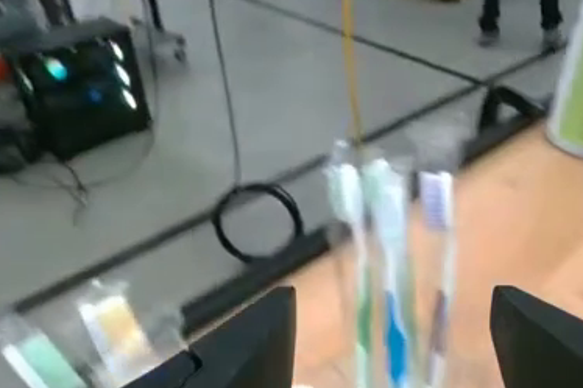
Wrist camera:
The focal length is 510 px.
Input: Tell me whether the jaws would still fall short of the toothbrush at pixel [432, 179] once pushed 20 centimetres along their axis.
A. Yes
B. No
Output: B.
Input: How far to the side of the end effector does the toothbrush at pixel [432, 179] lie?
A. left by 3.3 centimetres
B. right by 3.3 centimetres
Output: B.
